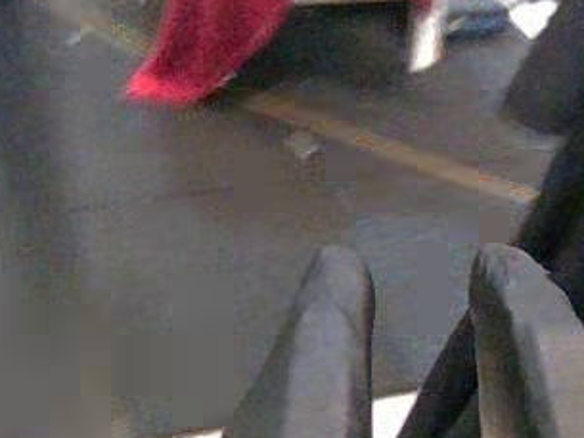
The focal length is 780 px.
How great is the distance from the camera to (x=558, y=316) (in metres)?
0.080

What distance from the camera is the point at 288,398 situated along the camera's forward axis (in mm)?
74

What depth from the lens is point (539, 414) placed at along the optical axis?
7.0 cm

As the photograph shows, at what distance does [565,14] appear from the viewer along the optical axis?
17.99 inches

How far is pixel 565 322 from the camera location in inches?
3.12

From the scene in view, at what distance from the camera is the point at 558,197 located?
498mm

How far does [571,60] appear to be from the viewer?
1.512 ft

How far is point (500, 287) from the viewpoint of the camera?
0.086 metres
